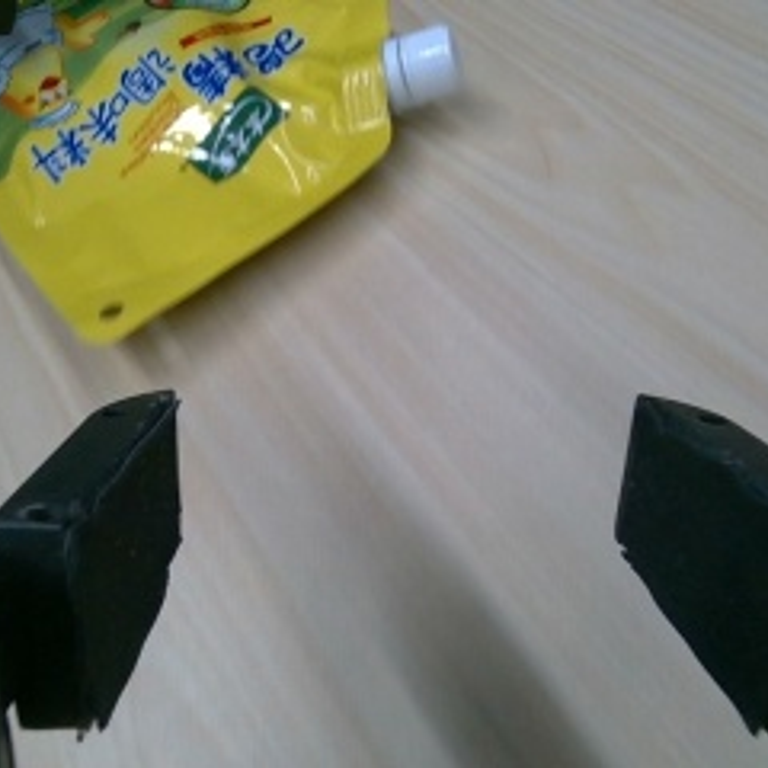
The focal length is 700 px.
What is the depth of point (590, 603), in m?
0.14
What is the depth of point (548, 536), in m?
0.15
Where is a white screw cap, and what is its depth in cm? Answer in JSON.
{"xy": [420, 56], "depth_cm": 20.9}
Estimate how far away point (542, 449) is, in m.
0.17
